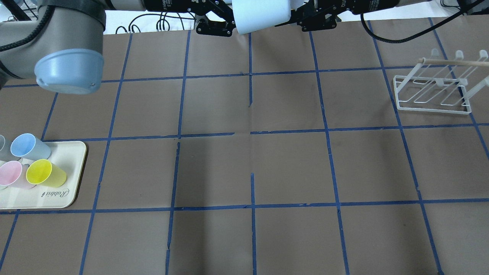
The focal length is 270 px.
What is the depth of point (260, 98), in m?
0.937
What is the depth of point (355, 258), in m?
0.718
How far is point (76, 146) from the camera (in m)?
0.899
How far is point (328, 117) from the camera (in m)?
0.897
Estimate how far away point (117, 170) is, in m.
0.859
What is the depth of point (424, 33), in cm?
102.1
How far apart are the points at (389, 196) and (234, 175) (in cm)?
45.9
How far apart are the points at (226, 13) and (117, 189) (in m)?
0.661
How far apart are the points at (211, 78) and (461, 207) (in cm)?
87.8
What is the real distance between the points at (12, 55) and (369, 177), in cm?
84.4
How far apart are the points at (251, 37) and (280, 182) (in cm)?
58.2
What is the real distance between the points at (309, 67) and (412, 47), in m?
0.390
